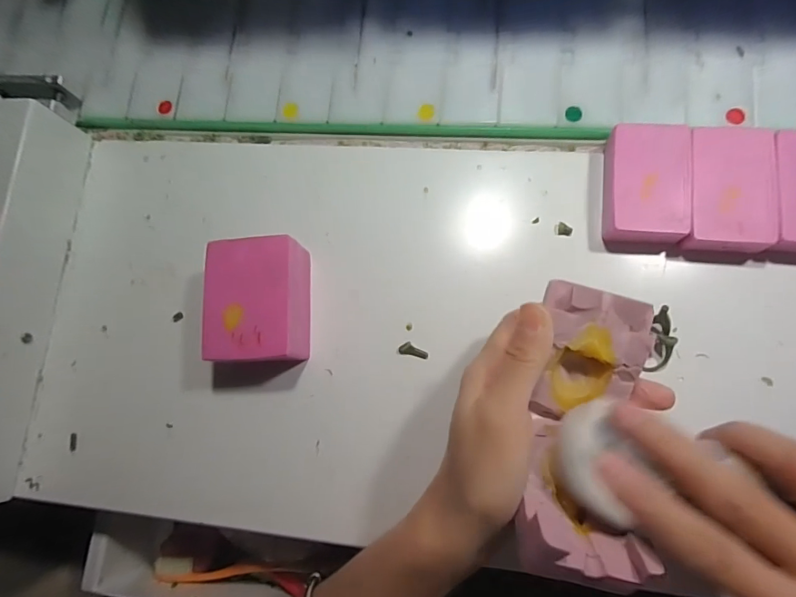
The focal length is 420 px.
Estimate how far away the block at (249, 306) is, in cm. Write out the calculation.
Opposite edges: (254, 236), (254, 362)
True span: about 7.8 cm
Span in pixels = 362 - 236 = 126 px
Depth = focal length * true span / span in pixels = 420 * 7.8 / 126 = 26.0 cm
